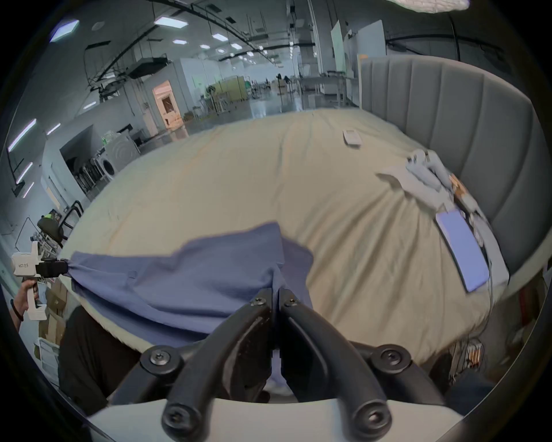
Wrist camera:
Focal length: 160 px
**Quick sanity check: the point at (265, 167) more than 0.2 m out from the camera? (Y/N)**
Y

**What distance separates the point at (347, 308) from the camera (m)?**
0.163

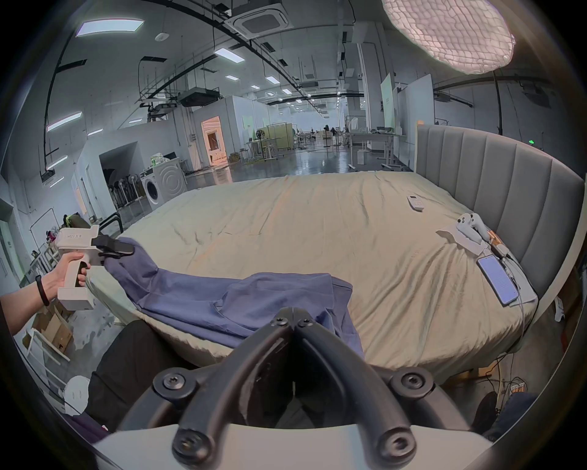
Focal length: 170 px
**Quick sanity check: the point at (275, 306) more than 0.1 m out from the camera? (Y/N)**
Y

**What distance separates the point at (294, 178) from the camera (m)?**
1.101

